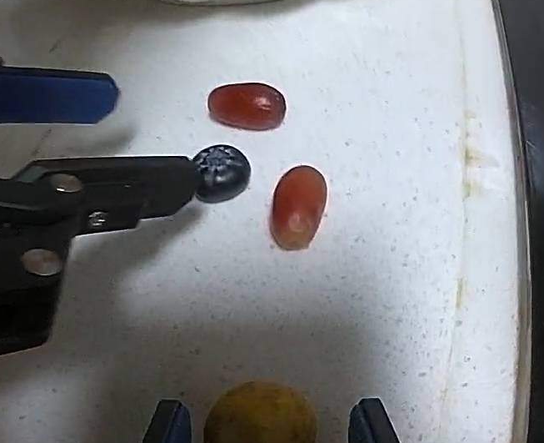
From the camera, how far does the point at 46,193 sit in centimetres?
10.0

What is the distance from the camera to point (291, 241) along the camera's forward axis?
16.2 centimetres

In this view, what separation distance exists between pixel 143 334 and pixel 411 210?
98mm

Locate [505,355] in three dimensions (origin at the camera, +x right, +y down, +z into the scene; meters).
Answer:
(0.068, 0.038, 0.135)

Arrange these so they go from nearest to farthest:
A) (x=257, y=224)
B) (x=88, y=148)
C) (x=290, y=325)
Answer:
(x=290, y=325) < (x=257, y=224) < (x=88, y=148)

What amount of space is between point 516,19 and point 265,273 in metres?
0.20

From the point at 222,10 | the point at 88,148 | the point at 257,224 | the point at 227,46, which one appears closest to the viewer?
the point at 257,224

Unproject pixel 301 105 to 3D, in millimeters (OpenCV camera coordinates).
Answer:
(12, -49, 214)

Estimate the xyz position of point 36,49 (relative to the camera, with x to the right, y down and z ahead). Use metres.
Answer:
(-0.148, -0.112, 0.291)

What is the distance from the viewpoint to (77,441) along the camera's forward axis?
134 mm

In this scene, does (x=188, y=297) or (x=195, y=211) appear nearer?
(x=188, y=297)

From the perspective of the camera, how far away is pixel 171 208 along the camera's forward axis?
148 mm

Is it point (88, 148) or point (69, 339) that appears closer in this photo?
point (69, 339)

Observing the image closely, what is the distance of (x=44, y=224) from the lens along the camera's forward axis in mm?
98

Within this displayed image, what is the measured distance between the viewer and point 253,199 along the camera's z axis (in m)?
0.18

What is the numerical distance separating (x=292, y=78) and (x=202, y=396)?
14.8 centimetres

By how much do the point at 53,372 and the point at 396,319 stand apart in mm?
109

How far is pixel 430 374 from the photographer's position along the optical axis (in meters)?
0.14

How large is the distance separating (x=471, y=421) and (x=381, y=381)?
1.10 inches

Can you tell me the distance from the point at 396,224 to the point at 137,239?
0.09m

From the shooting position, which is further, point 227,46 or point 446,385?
point 227,46

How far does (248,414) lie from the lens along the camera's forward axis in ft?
0.38

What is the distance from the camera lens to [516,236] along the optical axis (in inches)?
6.33
